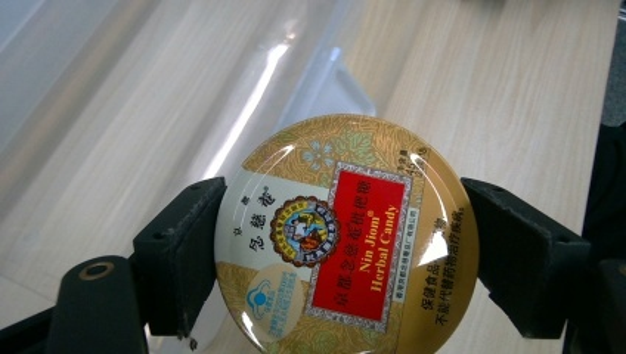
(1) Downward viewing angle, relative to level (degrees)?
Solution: 74°.
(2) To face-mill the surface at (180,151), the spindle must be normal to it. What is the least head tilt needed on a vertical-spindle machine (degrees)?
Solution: 0°.
